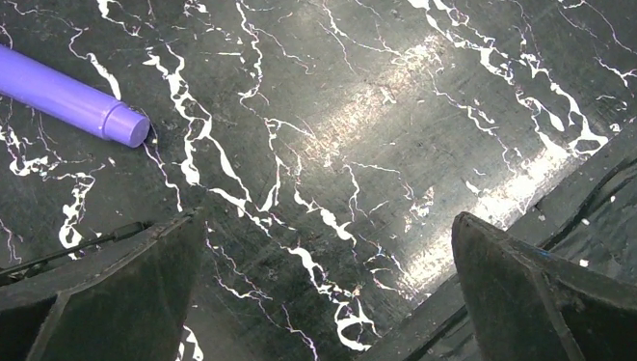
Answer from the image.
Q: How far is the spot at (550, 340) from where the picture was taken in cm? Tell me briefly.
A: Looks like 8.2cm.
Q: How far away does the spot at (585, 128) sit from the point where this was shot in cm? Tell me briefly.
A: Its depth is about 29.8cm.
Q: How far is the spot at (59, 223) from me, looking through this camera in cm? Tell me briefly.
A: 32.8cm, roughly.
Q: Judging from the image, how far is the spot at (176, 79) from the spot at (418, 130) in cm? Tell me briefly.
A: My estimate is 19.2cm.
